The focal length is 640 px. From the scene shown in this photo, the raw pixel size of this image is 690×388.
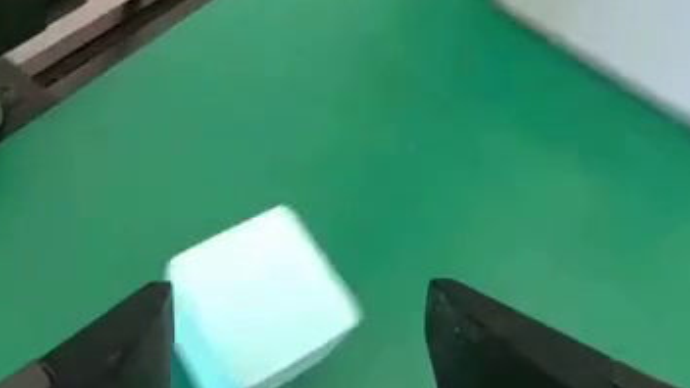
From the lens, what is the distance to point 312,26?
215 millimetres

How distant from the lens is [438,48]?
0.22 meters

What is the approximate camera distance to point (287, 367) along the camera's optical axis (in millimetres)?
124

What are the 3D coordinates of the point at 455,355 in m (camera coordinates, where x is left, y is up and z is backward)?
(-0.016, -0.024, -0.096)

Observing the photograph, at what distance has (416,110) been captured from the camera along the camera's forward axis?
0.681ft

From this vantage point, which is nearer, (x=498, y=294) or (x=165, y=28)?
(x=498, y=294)

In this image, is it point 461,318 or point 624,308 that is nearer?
point 461,318

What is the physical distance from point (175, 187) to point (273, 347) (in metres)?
0.07

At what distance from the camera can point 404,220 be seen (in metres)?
0.18

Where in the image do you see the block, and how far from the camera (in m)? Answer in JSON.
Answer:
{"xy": [263, 308], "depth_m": 0.126}

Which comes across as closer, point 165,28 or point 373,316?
point 373,316

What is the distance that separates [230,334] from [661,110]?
0.18 meters

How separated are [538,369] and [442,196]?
118 mm

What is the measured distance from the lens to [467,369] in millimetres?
92

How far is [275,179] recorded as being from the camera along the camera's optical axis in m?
0.18

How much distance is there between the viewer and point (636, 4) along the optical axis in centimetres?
20.5

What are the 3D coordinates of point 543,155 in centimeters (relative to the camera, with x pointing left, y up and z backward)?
(-6.1, 1.2, -21.2)

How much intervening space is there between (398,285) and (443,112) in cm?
6.4
